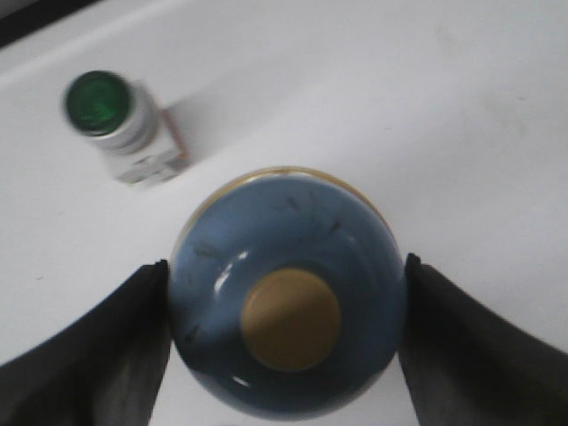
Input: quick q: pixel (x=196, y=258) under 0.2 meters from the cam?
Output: Yes
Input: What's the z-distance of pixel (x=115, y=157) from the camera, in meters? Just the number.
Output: 0.189
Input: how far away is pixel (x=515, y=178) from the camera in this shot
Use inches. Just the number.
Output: 9.7
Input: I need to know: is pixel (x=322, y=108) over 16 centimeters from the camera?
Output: Yes
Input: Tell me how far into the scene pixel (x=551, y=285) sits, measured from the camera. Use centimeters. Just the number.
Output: 23.7
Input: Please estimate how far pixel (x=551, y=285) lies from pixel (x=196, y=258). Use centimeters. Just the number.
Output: 21.6
